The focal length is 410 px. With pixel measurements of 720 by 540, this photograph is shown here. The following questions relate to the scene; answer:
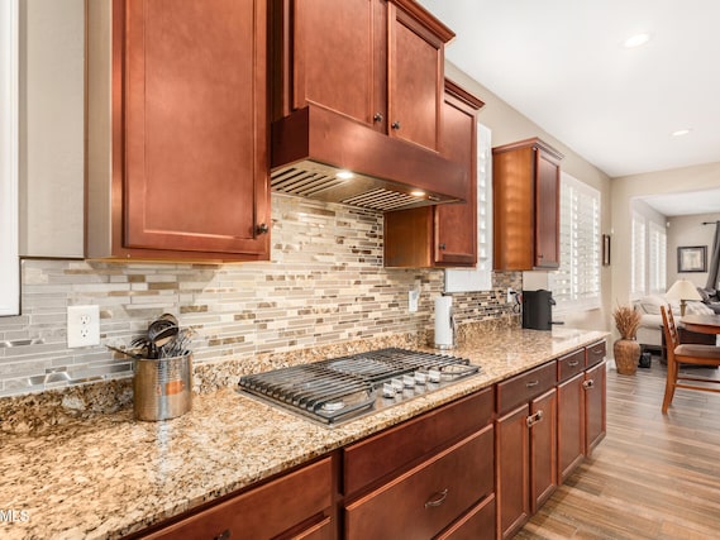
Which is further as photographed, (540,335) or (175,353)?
(540,335)

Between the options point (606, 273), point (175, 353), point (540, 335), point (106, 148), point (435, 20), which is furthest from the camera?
point (606, 273)

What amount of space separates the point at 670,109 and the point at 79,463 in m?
4.72

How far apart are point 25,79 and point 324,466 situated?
1315mm

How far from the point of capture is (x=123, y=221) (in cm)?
101

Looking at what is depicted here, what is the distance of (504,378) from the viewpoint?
1.82 metres

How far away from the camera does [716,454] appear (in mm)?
3037

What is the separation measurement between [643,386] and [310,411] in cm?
496

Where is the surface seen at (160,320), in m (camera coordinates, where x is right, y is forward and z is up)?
(-0.62, 1.25, -0.16)

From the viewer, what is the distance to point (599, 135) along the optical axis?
14.4 ft

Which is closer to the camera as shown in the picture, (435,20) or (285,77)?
(285,77)

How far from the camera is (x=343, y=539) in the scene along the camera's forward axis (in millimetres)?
1104

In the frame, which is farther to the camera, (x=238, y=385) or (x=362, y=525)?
(x=238, y=385)

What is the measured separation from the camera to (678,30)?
2533 millimetres

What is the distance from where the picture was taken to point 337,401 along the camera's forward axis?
126 cm

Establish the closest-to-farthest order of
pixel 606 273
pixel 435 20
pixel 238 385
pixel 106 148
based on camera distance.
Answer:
pixel 106 148, pixel 238 385, pixel 435 20, pixel 606 273

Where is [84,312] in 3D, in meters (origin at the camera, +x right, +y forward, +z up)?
(-0.81, 1.18, -0.13)

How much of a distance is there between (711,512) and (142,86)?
130 inches

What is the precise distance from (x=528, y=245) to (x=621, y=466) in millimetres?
1594

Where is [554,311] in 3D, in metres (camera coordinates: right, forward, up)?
(1.96, 4.27, -0.42)

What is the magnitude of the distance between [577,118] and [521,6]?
2030 millimetres

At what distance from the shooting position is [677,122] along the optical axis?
4.01m

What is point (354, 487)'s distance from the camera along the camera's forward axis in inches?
44.6
